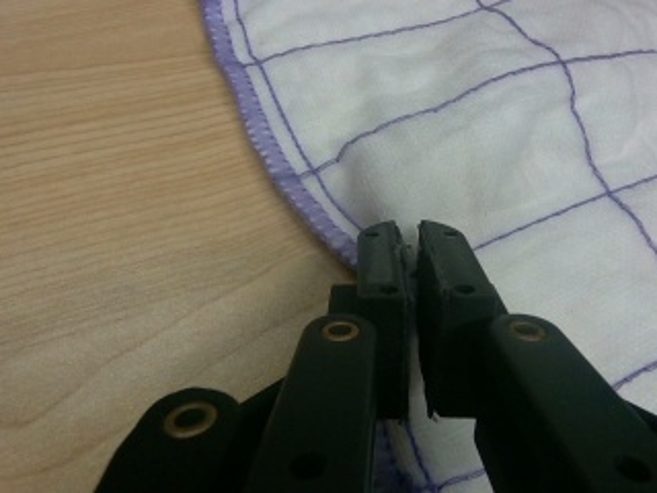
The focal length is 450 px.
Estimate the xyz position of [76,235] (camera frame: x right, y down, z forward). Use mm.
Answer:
(-63, -3, 117)

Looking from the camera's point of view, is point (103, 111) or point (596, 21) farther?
point (596, 21)

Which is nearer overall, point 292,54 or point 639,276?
point 639,276

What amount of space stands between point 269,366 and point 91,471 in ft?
0.13

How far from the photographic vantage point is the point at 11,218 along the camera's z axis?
11.9 cm

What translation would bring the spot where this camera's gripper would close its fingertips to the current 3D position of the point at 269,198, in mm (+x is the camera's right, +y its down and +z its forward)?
(-35, -21, 11)

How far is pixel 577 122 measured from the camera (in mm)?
141

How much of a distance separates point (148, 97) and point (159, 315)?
0.07m

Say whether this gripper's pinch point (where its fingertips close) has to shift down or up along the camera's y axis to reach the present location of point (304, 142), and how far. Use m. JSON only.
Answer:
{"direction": "up", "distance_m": 0.038}

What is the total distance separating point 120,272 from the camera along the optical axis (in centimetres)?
11.3

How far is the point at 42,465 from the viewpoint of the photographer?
94 mm

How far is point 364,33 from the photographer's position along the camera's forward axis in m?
0.15

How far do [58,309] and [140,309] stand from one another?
18 millimetres

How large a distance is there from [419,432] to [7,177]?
0.12 metres

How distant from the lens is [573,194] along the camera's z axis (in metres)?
0.13

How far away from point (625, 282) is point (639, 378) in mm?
26

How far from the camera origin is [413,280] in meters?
0.10

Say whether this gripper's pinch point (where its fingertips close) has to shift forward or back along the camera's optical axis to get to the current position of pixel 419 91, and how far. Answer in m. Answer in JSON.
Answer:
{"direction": "forward", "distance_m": 0.031}

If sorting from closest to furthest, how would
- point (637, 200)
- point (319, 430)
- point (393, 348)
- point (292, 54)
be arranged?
point (319, 430), point (393, 348), point (637, 200), point (292, 54)

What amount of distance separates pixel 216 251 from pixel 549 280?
0.09 metres

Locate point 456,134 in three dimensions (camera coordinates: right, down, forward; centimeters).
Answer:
(4.0, -3.5, 13.5)

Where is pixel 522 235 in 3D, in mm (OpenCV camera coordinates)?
(54, -3, 121)

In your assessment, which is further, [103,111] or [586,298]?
[103,111]

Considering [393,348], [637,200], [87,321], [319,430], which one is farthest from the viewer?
[637,200]

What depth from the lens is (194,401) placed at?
63mm

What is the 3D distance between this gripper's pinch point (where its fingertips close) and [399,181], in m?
0.03

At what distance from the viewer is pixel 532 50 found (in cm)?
15.6
